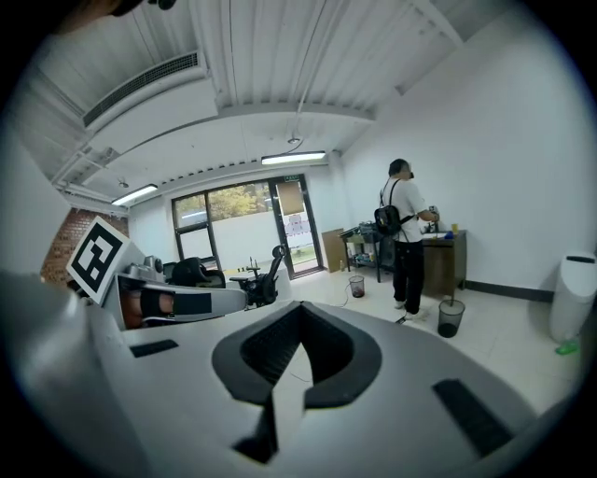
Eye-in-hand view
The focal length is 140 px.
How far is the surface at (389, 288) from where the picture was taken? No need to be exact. Around 1.8m.
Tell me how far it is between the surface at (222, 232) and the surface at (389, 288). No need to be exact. Around 3.5m.
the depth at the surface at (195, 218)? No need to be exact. Around 2.9m.
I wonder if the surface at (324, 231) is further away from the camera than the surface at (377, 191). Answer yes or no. Yes.
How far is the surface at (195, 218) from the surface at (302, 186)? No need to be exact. Around 2.8m.
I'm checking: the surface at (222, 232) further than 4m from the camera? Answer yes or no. No.
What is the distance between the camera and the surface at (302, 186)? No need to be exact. Around 3.5m.
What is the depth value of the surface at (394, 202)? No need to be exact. Around 1.1m.
